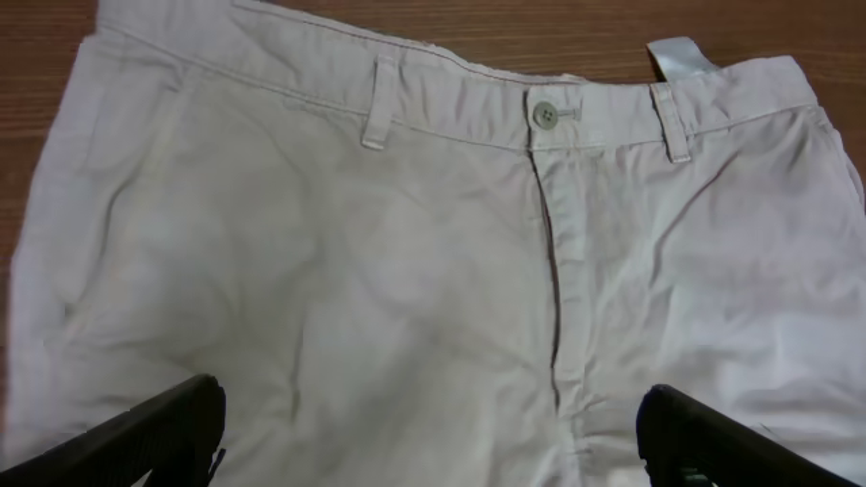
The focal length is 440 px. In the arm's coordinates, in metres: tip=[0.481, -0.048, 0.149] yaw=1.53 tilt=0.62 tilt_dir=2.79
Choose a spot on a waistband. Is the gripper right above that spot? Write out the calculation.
Waistband: at (284, 49)
Where the gripper would land: (374, 342)
Error right in the image ≈ -0.056 m
Error up in the image ≈ 0.167 m
Image right, in the arm's axes = (cos(yaw), sin(yaw)) = (cos(1.53), sin(1.53)) = (0.041, 0.999)
Image up, in the arm's axes = (-sin(yaw), cos(yaw)) = (-0.999, 0.041)
Move = error right × image right + error up × image up = -0.056 × (0.041, 0.999) + 0.167 × (-0.999, 0.041) = (-0.169, -0.049) m
Target = tip + move = (0.481, -0.048) + (-0.169, -0.049) = (0.312, -0.097) m
Length of the move = √((-0.169)² + (-0.049)²) = 0.176 m
Lined up (within 0.02 m)? 0.176 ≥ 0.02, so no
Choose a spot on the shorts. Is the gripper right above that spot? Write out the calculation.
Shorts: at (449, 245)
Where the gripper would land: (374, 342)
Error right in the image ≈ 0.043 m
Error up in the image ≈ 0.055 m
Image right, in the arm's axes = (cos(yaw), sin(yaw)) = (cos(1.53), sin(1.53)) = (0.041, 0.999)
Image up, in the arm's axes = (-sin(yaw), cos(yaw)) = (-0.999, 0.041)
Move = error right × image right + error up × image up = 0.043 × (0.041, 0.999) + 0.055 × (-0.999, 0.041) = (-0.053, 0.045) m
Target = tip + move = (0.481, -0.048) + (-0.053, 0.045) = (0.428, -0.003) m
Length of the move = √((-0.053)² + 0.045²) = 0.070 m
Lined up (within 0.02 m)? 0.070 ≥ 0.02, so no
